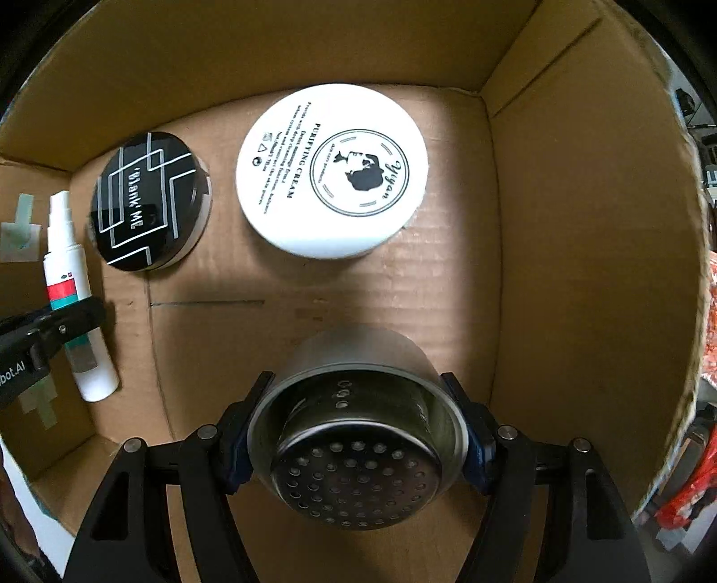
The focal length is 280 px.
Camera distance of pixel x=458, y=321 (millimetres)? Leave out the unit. 122
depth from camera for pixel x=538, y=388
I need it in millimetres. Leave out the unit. 100
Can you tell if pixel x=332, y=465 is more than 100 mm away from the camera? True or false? false
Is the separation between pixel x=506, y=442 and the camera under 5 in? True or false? true
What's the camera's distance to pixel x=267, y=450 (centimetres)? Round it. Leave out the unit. 8
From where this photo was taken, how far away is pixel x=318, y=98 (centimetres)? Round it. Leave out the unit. 8
